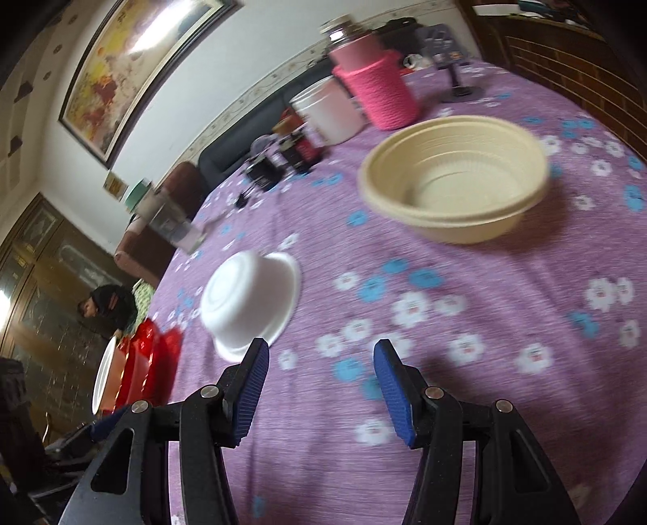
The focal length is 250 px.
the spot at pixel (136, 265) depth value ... 115.9 cm
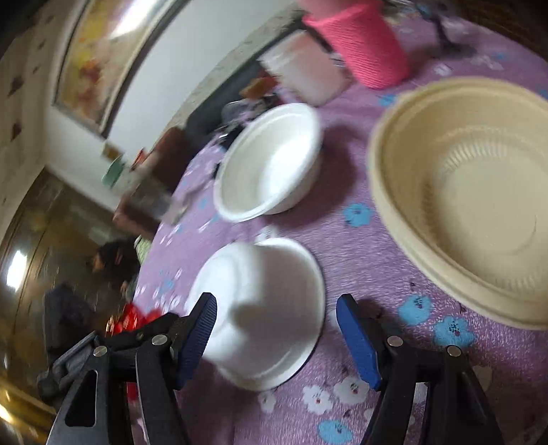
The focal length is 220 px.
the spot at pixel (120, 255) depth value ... 203.2 cm
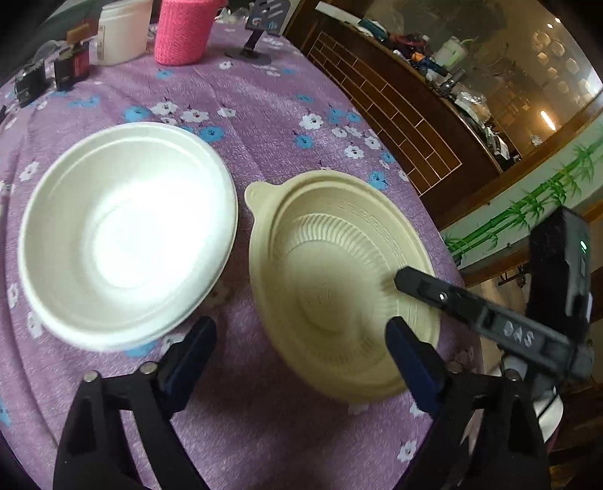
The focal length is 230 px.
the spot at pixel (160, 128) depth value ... 10.8 cm
